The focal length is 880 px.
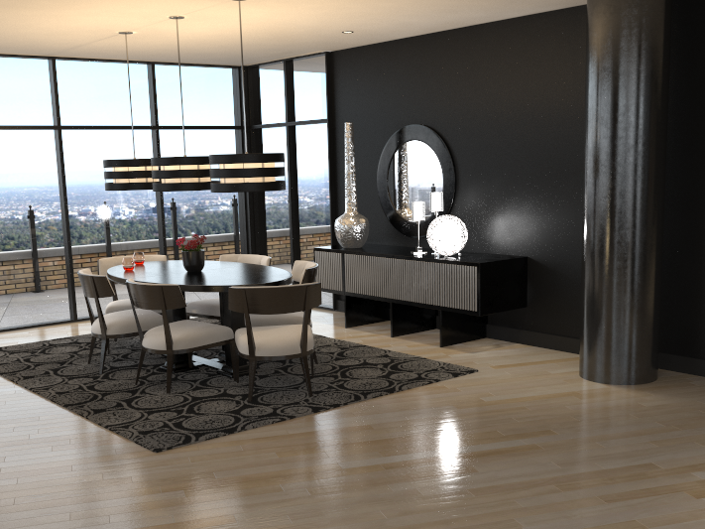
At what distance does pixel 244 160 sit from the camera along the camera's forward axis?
19.9 feet

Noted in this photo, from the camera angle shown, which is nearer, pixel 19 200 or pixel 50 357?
pixel 50 357

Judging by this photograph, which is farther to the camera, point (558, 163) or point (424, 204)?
point (424, 204)

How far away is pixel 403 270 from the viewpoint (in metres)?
7.84

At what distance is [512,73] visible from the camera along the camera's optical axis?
7.47 m

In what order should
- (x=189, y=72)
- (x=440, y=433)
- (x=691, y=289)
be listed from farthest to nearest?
(x=189, y=72)
(x=691, y=289)
(x=440, y=433)

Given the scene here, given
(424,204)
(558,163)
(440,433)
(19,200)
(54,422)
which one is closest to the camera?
(440,433)

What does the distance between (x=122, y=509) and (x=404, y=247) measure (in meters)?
4.92

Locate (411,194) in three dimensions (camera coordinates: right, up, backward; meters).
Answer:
(0.57, 0.67, -8.50)

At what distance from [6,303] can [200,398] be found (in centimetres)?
385

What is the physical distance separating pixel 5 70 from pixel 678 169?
6371 mm

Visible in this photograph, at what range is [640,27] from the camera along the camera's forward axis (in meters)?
5.87

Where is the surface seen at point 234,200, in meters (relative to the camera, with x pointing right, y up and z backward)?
(-1.41, 0.75, -10.51)

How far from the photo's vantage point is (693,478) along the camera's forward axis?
4.32 meters

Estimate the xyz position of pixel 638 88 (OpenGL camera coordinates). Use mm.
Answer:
(1891, 1157, -5910)

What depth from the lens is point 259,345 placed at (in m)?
5.94

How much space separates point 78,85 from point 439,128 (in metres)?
3.86

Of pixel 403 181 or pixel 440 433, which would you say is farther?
pixel 403 181

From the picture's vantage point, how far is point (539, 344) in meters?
7.45

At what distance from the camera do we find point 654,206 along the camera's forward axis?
604 cm

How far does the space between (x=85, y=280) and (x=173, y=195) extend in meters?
3.33

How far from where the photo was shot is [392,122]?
8.66 meters

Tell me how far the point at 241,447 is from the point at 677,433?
8.31ft
